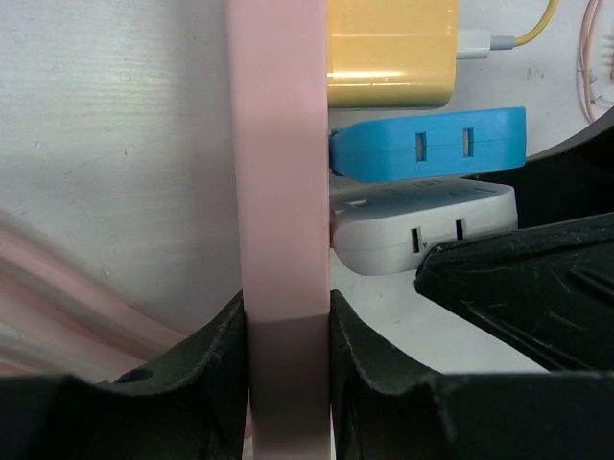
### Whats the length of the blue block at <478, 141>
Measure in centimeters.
Approx. 5.4 centimeters

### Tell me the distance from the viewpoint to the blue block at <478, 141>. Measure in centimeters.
Approx. 9.7 centimeters

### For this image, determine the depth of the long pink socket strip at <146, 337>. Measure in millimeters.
Approx. 148 millimeters

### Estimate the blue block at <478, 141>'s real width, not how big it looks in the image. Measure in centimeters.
Approx. 1.6 centimeters

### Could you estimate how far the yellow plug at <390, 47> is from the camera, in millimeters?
Approx. 114 millimeters

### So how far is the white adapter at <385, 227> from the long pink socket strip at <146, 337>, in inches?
Approx. 4.2 inches

